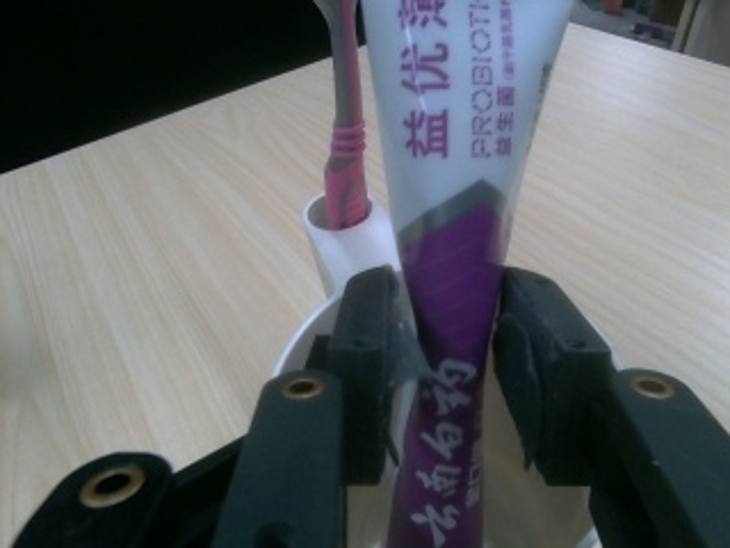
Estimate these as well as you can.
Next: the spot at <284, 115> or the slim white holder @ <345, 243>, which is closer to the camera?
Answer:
The slim white holder @ <345, 243>.
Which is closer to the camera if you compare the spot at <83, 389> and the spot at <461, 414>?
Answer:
The spot at <461, 414>.
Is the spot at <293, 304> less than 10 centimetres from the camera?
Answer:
No.
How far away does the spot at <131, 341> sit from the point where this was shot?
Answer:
25.5 centimetres.
